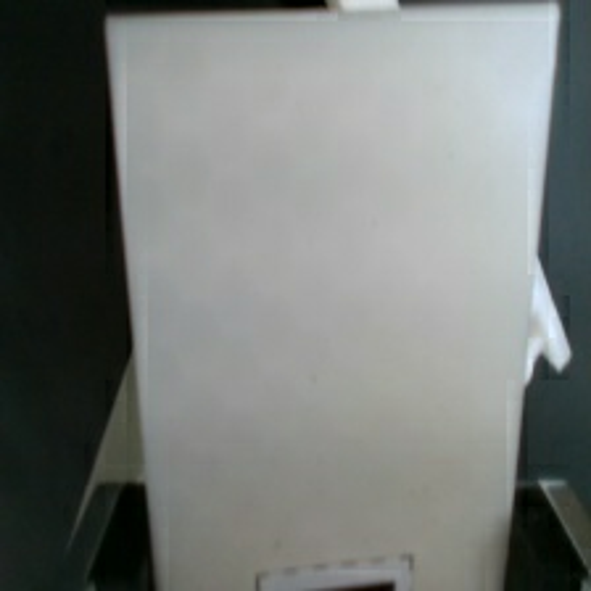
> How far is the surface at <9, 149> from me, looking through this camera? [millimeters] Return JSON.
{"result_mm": 203}
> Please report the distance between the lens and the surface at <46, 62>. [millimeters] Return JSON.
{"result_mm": 198}
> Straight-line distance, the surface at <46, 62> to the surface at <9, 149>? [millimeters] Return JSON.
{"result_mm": 31}
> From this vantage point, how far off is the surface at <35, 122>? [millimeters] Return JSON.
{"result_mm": 202}
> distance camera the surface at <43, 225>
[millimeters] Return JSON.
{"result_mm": 210}
